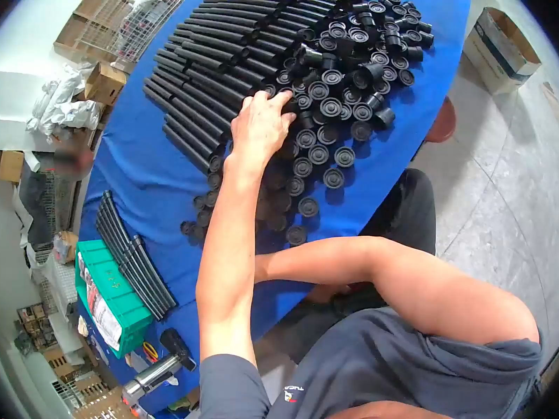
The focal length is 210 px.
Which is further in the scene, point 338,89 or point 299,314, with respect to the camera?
point 299,314

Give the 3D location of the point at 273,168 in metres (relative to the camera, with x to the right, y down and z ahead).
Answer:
(-0.011, -0.075, 0.382)

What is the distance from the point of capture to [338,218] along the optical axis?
38.1 centimetres

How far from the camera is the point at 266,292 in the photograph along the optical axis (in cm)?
39.4

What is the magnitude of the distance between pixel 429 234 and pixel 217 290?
1.508 feet

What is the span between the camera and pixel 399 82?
306 millimetres

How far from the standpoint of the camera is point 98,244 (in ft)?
1.912

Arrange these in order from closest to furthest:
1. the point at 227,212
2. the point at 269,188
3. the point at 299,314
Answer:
the point at 227,212 → the point at 269,188 → the point at 299,314

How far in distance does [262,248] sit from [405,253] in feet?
0.840

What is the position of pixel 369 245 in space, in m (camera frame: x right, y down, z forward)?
(0.137, 0.054, 0.304)

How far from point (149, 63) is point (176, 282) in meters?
0.740

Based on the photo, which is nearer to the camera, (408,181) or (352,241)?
(352,241)

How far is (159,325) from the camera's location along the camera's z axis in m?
0.543

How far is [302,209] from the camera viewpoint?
1.218 ft

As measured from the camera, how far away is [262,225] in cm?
40.2

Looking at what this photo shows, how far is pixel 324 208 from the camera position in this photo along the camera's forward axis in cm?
38.5

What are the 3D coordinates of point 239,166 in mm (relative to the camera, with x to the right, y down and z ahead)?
(-53, -58, 278)

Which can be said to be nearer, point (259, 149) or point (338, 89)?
point (259, 149)

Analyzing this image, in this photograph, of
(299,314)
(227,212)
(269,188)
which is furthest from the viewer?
(299,314)

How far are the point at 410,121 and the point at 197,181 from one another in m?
0.460

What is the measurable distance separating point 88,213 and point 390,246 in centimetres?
110.0

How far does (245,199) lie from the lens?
27.4cm

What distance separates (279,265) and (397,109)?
1.178 ft
